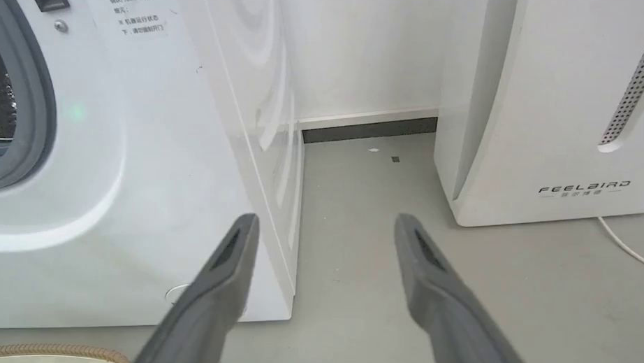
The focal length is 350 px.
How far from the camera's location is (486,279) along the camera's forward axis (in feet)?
1.82

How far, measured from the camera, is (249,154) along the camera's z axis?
0.36 metres

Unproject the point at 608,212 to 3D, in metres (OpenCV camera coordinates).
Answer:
(0.500, 0.054, 0.587)

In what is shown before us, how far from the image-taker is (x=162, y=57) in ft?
0.83

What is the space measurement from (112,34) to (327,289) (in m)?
0.47

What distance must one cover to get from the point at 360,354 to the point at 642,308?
0.42 metres

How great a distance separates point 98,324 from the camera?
0.54 m

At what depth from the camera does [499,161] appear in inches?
20.10

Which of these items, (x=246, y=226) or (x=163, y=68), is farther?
(x=163, y=68)

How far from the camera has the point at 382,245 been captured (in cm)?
63.7

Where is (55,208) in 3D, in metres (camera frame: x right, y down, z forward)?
(-0.305, 0.031, 0.384)

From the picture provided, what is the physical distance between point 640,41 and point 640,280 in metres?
0.36

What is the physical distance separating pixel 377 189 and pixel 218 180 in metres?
0.48

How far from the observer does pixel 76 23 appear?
0.842 ft

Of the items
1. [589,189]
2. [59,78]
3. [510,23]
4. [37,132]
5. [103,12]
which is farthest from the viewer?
[589,189]

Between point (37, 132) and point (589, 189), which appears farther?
point (589, 189)

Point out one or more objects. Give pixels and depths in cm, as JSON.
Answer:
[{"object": "white FEELBIRD appliance", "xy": [538, 96], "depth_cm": 43.6}]

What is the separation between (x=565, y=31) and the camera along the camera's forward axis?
38.3cm
